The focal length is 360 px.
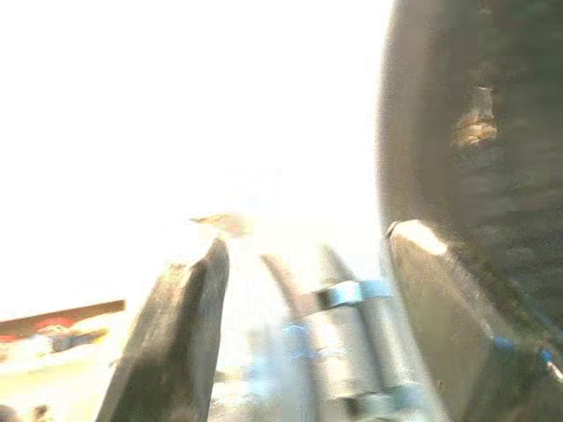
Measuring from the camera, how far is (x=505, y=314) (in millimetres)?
60

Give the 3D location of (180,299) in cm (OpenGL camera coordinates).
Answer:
(-1.8, -1.6, -6.4)

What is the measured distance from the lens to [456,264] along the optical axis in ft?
0.23

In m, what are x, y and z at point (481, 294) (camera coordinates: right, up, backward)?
(0.037, -0.016, -0.065)

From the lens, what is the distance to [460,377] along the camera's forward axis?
0.229 feet

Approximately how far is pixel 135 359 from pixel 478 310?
60mm

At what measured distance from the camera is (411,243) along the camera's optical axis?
0.09 meters

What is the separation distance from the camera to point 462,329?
0.221 ft

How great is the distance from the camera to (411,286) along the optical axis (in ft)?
0.28

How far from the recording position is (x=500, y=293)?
0.06 metres

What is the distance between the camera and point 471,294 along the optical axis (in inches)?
2.61

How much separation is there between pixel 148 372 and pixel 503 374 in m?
0.06

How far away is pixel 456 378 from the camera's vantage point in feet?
0.23

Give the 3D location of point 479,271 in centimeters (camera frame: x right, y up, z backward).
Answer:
(3.8, -1.2, -6.8)
